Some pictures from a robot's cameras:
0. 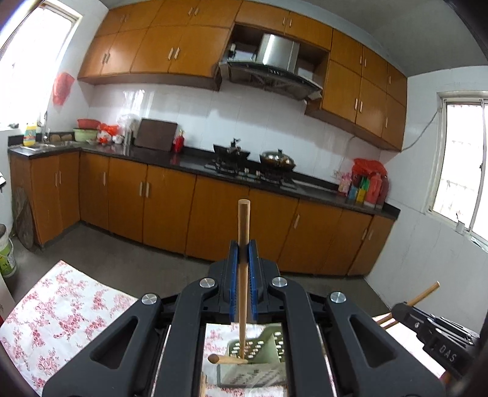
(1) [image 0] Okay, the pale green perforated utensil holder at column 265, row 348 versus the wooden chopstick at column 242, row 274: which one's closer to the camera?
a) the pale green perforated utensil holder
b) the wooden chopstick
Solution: b
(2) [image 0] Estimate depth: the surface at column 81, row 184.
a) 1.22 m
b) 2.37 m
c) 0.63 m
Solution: a
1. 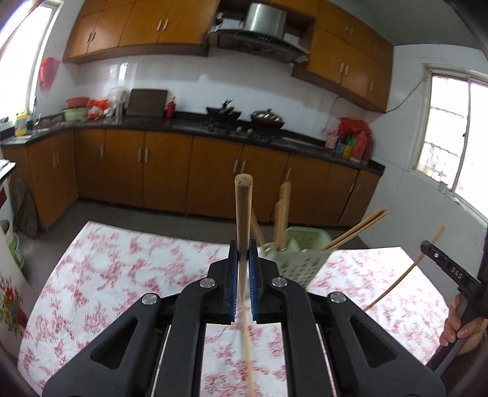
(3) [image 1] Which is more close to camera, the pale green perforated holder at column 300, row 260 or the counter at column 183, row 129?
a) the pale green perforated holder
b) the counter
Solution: a
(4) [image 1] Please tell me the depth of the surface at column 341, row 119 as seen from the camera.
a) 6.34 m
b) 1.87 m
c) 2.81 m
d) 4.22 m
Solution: b
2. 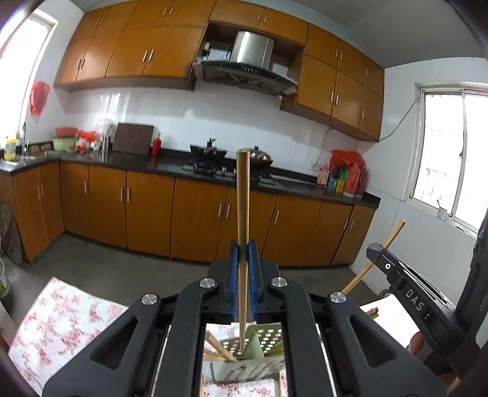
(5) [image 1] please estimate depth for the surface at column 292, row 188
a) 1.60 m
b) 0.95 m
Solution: a
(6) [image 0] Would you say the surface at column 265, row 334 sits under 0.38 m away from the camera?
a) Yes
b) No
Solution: a
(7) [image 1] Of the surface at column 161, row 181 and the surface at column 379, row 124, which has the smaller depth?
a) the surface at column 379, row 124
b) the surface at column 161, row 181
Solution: b
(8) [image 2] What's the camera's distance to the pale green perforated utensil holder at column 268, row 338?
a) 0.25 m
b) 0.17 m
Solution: a
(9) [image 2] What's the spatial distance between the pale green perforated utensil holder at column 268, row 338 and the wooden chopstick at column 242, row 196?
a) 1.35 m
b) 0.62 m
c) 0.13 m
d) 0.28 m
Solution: d
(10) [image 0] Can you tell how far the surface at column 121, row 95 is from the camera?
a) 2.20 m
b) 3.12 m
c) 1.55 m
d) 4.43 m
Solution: c
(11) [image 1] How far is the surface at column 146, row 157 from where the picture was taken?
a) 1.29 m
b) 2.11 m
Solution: a
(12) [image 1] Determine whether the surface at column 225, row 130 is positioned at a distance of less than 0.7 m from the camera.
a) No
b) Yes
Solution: a
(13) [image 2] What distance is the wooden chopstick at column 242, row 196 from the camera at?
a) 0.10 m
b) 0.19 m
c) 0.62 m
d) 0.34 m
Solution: a
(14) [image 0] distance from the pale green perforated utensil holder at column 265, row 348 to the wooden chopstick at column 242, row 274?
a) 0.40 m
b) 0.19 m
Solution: b
